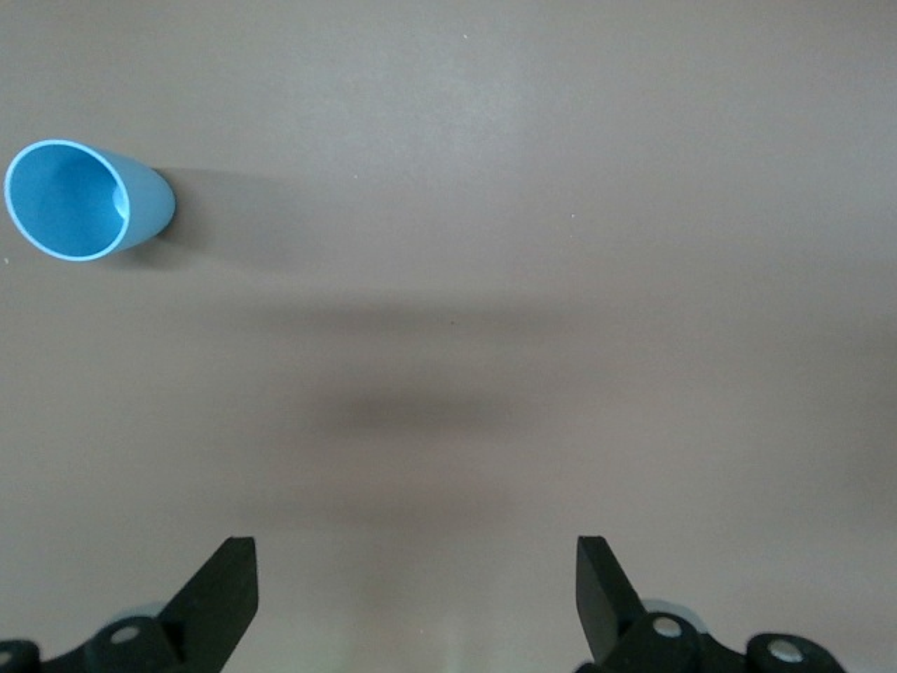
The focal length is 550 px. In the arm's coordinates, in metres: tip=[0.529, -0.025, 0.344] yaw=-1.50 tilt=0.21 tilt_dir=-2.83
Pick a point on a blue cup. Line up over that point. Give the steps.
Blue cup: pixel (86, 202)
Going straight down, the gripper lands at: (420, 300)
Gap right in the picture ≈ -0.262 m
Gap up in the picture ≈ 0.097 m
Picture right, in the arm's axes = (cos(yaw), sin(yaw)) = (cos(-1.50), sin(-1.50)) = (0.071, -0.997)
Picture up, in the arm's axes = (-sin(yaw), cos(yaw)) = (0.997, 0.071)
Move = gap right * picture right + gap up * picture up = -0.262 * (0.071, -0.997) + 0.097 * (0.997, 0.071) = (0.078, 0.268) m
Goal = tip + move = (0.529, -0.025) + (0.078, 0.268) = (0.607, 0.243) m
Length of the move = sqrt(0.078^2 + 0.268^2) = 0.279 m
Lined up to begin with (within 0.02 m)? 0.279 >= 0.02, so no
